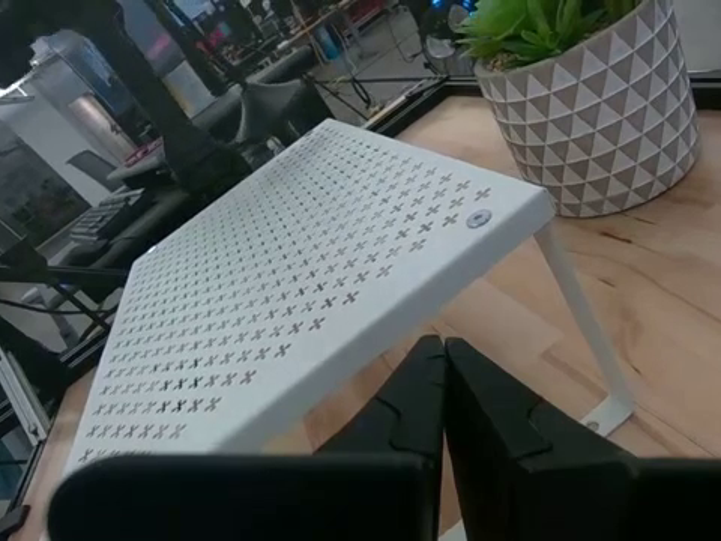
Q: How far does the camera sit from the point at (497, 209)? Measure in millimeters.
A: ~174 mm
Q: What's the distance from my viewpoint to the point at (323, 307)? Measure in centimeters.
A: ~19 cm
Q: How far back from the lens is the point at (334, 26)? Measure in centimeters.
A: ~440 cm
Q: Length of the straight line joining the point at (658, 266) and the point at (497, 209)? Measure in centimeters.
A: ~18 cm
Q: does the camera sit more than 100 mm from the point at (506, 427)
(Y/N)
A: N
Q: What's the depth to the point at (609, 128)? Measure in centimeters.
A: ~31 cm
